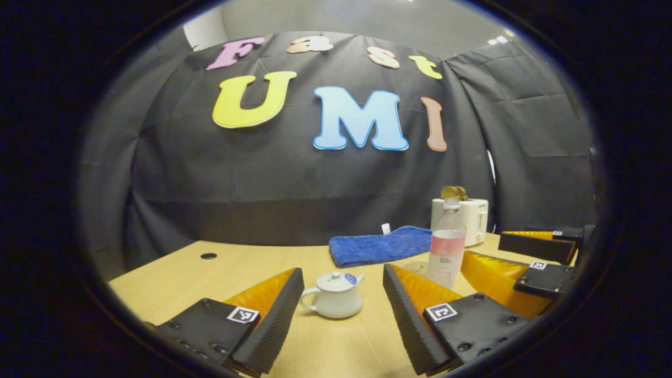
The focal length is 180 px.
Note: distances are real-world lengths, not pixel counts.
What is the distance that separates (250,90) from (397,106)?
2.134ft

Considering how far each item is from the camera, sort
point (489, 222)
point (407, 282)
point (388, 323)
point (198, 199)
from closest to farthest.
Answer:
point (407, 282) < point (388, 323) < point (198, 199) < point (489, 222)

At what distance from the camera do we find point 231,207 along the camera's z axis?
550mm

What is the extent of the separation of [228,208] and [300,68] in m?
0.748

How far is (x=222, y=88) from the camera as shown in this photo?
0.545m

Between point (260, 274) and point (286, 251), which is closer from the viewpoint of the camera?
point (260, 274)

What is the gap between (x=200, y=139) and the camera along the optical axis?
20.53 inches

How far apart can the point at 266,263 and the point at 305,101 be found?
0.663 meters

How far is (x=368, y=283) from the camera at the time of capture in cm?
33.0

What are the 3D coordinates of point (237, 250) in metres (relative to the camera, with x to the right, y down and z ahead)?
(-0.340, 0.237, 0.500)

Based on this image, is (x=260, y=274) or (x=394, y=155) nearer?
(x=260, y=274)

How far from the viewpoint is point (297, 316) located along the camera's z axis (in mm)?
216

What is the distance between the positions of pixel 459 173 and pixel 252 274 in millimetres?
960

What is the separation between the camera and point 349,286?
21.9cm

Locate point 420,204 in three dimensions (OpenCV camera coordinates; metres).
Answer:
(0.350, 0.072, 0.668)

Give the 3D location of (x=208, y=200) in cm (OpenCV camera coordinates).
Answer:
(-47.4, 4.6, 52.9)

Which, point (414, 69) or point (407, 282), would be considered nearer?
point (407, 282)

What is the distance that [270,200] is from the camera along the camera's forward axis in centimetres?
57.8

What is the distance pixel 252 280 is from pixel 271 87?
77.4cm

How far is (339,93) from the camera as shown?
0.644 metres

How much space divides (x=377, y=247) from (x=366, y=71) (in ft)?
2.869

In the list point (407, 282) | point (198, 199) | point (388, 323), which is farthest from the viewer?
point (198, 199)

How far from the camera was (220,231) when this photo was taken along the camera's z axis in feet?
1.784
